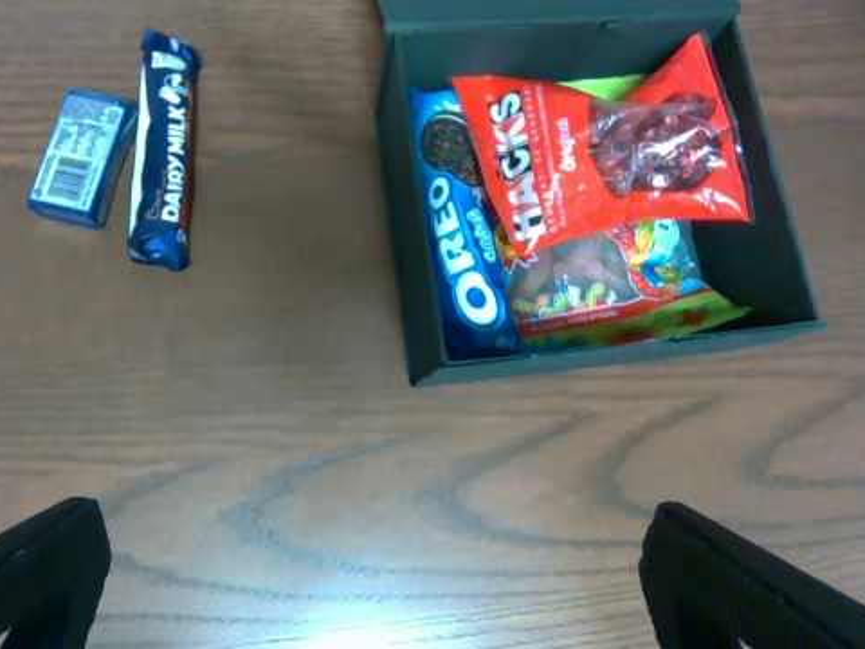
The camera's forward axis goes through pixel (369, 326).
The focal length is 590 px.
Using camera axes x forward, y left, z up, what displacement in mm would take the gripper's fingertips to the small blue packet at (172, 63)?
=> (257, 119, 193)
